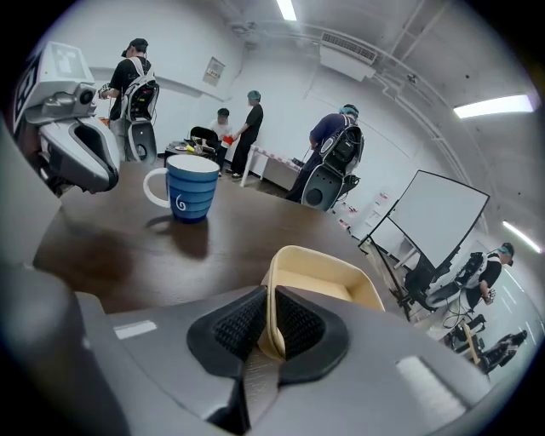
<question>What distance separates the surface at (234, 207) from the camera? Roughly is fine. Write numbers in words.</question>
<answer>thirty centimetres</answer>
<question>how far the surface at (234, 207) from the surface at (381, 217)
Roughly is fine. Write numbers in words.</question>
<answer>three hundred twenty-seven centimetres</answer>
<question>Tell me the distance from the viewpoint to the surface at (381, 217). Roughly is fine. Write numbers in words.</question>
<answer>two hundred thirty-eight centimetres</answer>
<question>The surface at (367, 215) is less than 500 centimetres from camera, true? Answer yes or no.</question>
<answer>yes</answer>
<question>Let me check the distance from the surface at (370, 273) to the surface at (367, 215). Roughly is fine. Write numbers in words.</question>
<answer>two hundred eighty-five centimetres</answer>
<question>Does the camera see the surface at (370, 273) from a shorter distance than the surface at (387, 224)? Answer yes or no.</question>
<answer>yes</answer>
<question>Find the distance between the surface at (367, 170) and the camera. Roughly is fine. Write numbers in words.</question>
<answer>two hundred thirty-six centimetres</answer>
<question>Distance between the surface at (367, 170) and the surface at (363, 170) please
Roughly is fine. Write numbers in words.</question>
<answer>ten centimetres</answer>
